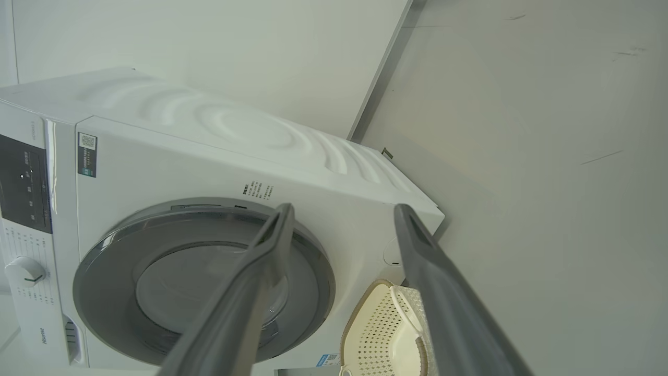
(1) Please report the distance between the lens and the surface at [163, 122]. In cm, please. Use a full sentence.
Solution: Along the camera's viewing axis, the surface at [163, 122] is 43.1 cm out.
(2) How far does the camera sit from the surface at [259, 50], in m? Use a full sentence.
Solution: The depth of the surface at [259, 50] is 0.802 m.
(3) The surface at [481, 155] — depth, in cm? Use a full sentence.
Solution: From where the picture was taken, the surface at [481, 155] is about 54.6 cm away.
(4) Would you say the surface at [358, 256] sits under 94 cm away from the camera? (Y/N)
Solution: Y.
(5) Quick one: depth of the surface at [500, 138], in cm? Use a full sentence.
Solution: Seen from the camera, the surface at [500, 138] lies at a depth of 51.3 cm.
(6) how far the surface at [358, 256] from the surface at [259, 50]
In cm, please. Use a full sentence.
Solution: The real-world distance between the surface at [358, 256] and the surface at [259, 50] is approximately 70.5 cm.
